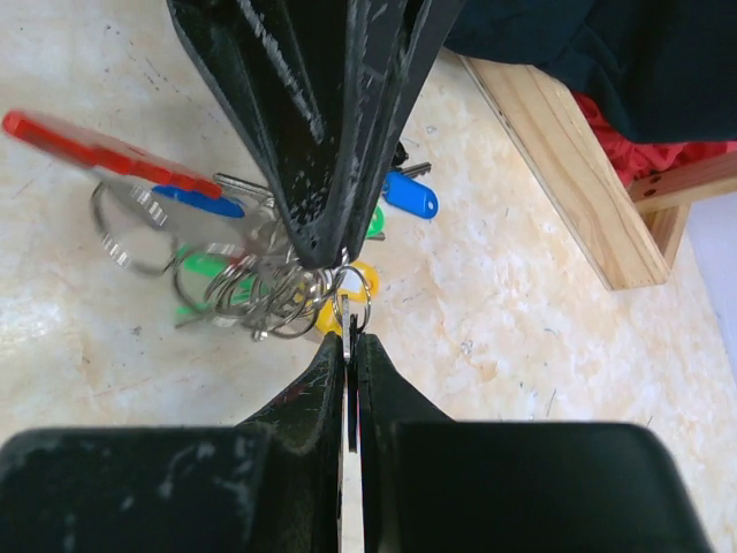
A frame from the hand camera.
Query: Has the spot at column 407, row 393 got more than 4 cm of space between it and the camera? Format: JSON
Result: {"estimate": true}
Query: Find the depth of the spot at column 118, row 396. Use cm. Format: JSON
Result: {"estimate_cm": 18.6}
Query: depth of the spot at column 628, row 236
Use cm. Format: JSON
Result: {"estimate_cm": 37.6}
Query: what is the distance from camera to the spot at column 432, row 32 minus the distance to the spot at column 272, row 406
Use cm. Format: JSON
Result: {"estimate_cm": 2.0}
